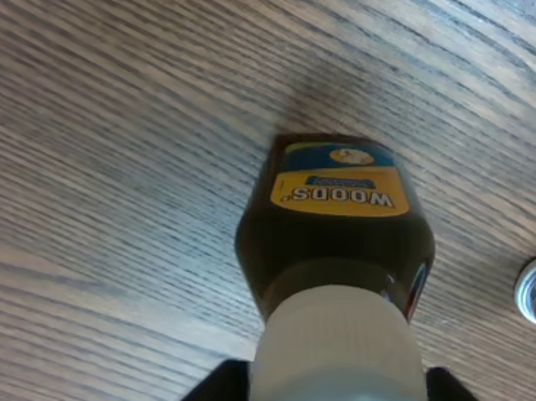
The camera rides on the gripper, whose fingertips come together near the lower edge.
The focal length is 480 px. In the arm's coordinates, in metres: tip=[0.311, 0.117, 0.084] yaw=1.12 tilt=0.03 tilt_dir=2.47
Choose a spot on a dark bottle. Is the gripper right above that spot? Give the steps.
Dark bottle: pixel (336, 230)
Where the gripper would land: (330, 385)
Gap right in the picture ~ 0.002 m
Gap up in the picture ~ 0.022 m
Picture right, in the arm's axes = (cos(yaw), sin(yaw)) = (cos(1.12), sin(1.12)) = (0.436, 0.900)
Picture up, in the arm's axes = (-sin(yaw), cos(yaw)) = (-0.900, 0.436)
Move = gap right * picture right + gap up * picture up = 0.002 * (0.436, 0.900) + 0.022 * (-0.900, 0.436) = (-0.019, 0.011) m
Goal = tip + move = (0.311, 0.117) + (-0.019, 0.011) = (0.292, 0.128) m
Length of the move = sqrt((-0.019)**2 + 0.011**2) = 0.022 m
Lined up (within 0.02 m)? 0.022 >= 0.02, so no
